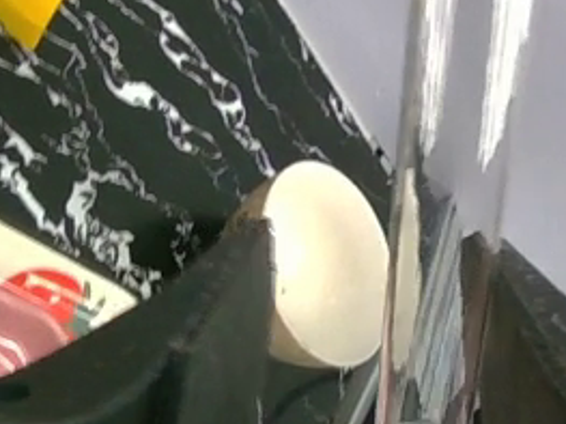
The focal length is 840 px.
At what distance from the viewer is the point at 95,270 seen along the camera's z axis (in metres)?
0.439

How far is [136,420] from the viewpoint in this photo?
7.1 cm

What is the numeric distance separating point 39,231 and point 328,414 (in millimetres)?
223

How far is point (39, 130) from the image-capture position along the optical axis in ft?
1.430

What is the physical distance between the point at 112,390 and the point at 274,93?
52.1 centimetres

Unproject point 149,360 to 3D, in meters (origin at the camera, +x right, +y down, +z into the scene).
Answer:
(-0.013, 0.015, 0.089)

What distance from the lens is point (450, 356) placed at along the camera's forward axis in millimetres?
117

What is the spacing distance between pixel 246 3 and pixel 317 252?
19.9 centimetres

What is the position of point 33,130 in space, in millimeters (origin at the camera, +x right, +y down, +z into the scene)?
(-123, -42, 432)

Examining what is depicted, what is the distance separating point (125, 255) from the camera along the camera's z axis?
456 millimetres

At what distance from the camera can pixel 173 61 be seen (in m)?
0.522

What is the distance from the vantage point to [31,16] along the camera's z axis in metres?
0.432

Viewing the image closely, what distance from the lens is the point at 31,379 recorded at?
8.5 centimetres

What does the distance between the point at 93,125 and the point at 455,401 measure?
0.372 metres

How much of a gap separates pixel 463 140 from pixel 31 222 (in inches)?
13.67

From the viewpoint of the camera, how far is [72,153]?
44.6cm

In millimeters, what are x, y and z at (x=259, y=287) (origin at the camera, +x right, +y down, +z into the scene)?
(-3, 12, 134)

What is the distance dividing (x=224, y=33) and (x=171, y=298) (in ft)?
1.562
